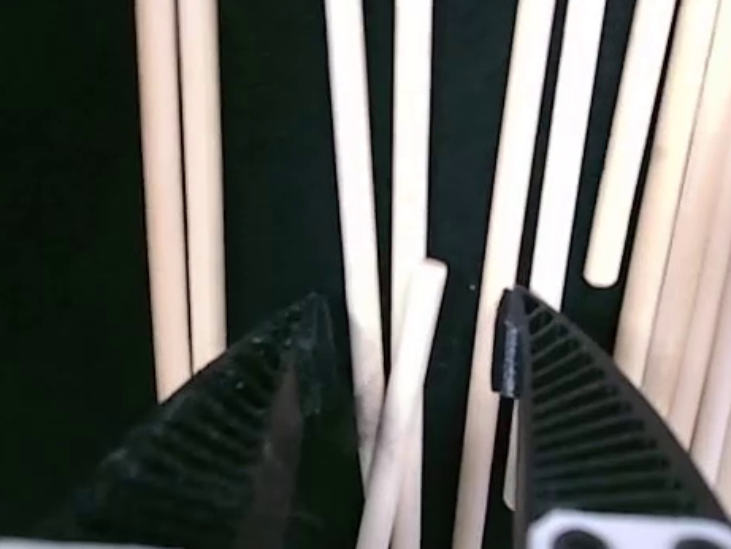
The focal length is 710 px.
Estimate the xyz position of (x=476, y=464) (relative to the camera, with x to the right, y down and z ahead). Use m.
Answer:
(0.023, 0.038, 0.146)

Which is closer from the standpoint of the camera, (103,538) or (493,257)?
(103,538)

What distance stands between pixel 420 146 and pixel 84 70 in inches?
2.37

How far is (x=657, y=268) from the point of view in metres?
0.133

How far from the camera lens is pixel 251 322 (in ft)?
0.460

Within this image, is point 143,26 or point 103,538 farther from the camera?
point 143,26

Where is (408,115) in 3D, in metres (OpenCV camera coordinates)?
(0.008, -0.029, 0.127)

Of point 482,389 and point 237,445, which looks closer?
point 237,445

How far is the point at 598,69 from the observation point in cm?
12.6

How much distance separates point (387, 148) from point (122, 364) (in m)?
0.065

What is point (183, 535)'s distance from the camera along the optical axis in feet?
0.285

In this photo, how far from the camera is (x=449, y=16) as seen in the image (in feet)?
0.405

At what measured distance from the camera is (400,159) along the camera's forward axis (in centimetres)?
12.9

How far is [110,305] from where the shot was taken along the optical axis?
0.139m

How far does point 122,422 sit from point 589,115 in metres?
0.107

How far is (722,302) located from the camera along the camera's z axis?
0.442 feet

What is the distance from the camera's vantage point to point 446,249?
5.33 inches

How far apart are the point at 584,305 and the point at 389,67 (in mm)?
59

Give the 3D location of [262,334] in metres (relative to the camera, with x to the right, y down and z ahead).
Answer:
(-0.017, 0.010, 0.122)

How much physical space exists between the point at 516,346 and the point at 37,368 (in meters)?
0.090

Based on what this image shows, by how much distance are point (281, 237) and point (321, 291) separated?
0.042 feet
